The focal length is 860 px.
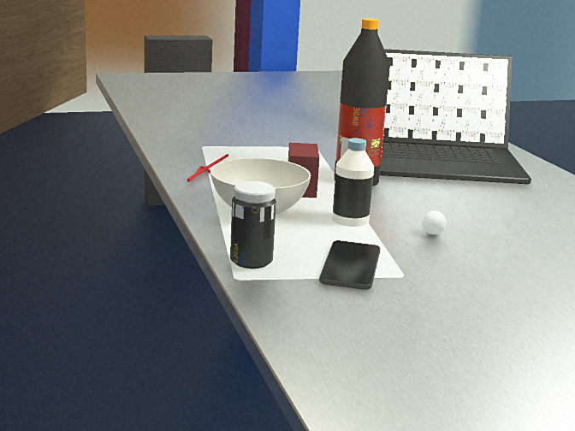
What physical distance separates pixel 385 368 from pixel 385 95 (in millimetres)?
719

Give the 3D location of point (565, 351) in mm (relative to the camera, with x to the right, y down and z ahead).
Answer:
(347, 170, 1078)

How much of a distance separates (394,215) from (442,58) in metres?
0.58

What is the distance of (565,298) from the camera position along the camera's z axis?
1228 mm

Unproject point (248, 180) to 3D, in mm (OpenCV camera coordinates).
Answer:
(-71, -64, 1555)

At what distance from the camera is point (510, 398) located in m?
0.97

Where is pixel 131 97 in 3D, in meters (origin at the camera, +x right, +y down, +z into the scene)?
(-0.410, -0.309, 2.248)

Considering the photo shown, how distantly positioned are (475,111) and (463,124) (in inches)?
1.57

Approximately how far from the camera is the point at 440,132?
6.348 feet

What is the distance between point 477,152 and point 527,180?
0.19 metres

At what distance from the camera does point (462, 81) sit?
1943 mm

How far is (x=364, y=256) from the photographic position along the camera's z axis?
1.30m

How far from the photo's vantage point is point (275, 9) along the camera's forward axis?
2668mm

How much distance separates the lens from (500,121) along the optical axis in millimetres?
1937

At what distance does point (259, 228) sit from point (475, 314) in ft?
1.06

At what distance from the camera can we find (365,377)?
99.2cm

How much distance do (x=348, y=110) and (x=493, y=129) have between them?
0.48 m

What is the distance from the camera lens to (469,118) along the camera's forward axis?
1.94 metres
